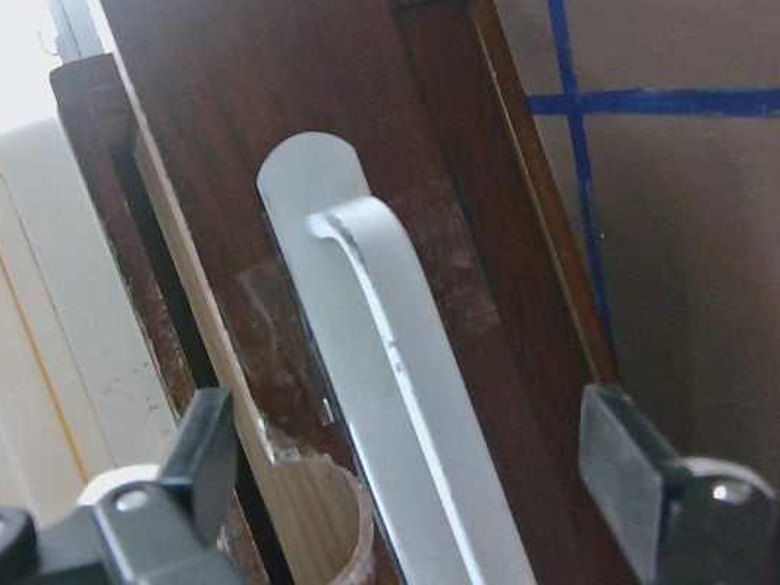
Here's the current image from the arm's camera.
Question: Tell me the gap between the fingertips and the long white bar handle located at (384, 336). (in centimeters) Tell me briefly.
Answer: The long white bar handle located at (384, 336) sits 1.5 centimeters from the gripper's fingertips.

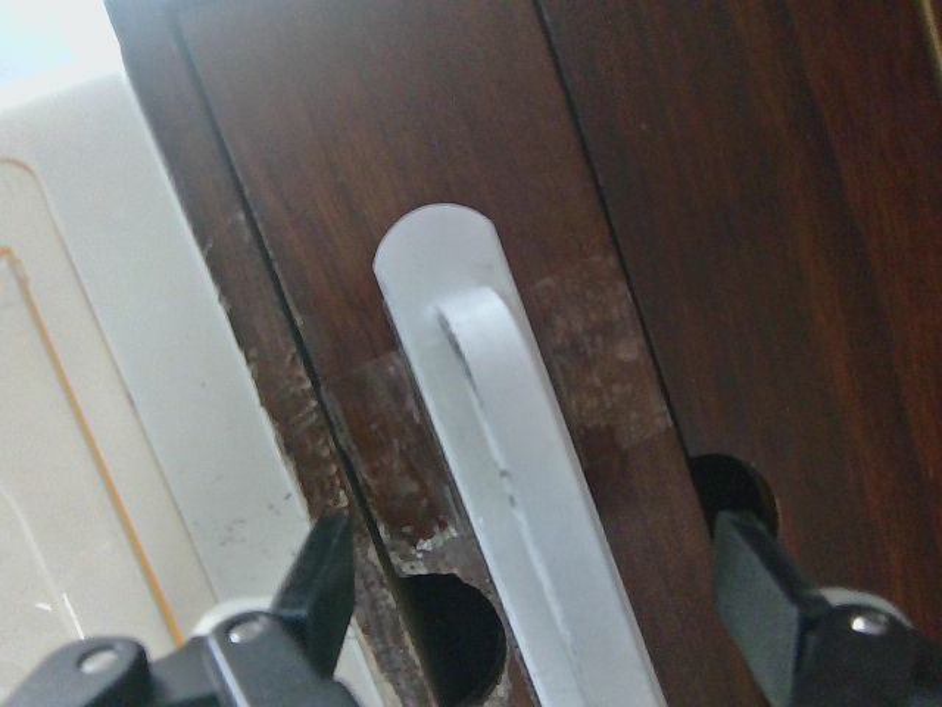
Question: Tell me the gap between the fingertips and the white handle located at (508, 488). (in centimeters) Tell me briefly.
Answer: The white handle located at (508, 488) sits 2.6 centimeters from the gripper's fingertips.

